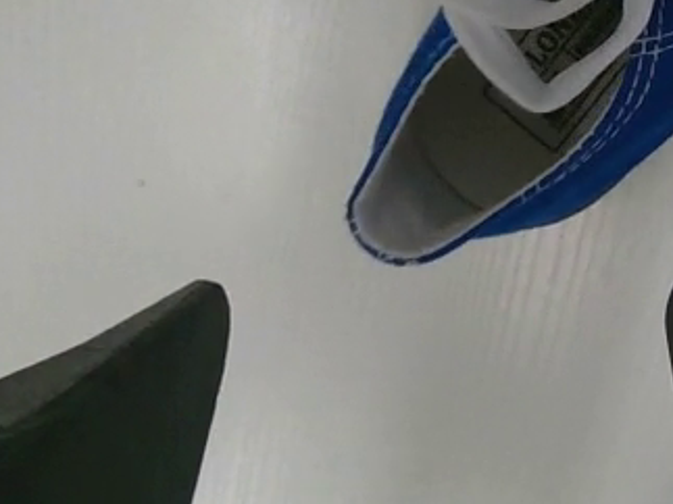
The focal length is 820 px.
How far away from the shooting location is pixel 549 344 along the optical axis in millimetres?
255

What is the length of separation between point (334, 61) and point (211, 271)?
9.5 centimetres

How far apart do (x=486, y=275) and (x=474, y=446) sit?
0.208ft

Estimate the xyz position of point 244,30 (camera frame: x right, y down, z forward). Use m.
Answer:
(-0.029, -0.072, 0.267)

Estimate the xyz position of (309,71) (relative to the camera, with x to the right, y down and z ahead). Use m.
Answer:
(-0.008, -0.057, 0.261)

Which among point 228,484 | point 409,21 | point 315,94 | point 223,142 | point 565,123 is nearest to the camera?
point 565,123

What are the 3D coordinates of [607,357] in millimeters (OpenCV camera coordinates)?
(84, 33, 247)

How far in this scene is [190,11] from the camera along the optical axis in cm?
27.3

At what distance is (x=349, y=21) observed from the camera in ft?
0.82

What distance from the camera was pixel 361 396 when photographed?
0.969 feet

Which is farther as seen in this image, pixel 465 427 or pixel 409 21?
pixel 465 427

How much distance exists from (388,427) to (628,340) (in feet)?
0.31

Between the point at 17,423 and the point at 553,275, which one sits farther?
the point at 553,275

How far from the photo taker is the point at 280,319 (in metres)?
0.30

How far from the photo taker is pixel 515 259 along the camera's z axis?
0.820 ft

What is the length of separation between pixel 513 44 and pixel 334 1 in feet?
0.33

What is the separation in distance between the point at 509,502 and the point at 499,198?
148 millimetres

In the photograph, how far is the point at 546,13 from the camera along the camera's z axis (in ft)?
0.49

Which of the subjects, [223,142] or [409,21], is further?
[223,142]

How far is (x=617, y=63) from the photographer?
152 mm

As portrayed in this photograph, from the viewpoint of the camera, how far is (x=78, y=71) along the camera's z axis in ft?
1.00

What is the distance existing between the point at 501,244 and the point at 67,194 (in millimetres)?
170

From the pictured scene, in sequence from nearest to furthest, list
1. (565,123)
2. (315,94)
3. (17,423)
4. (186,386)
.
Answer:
(17,423), (186,386), (565,123), (315,94)
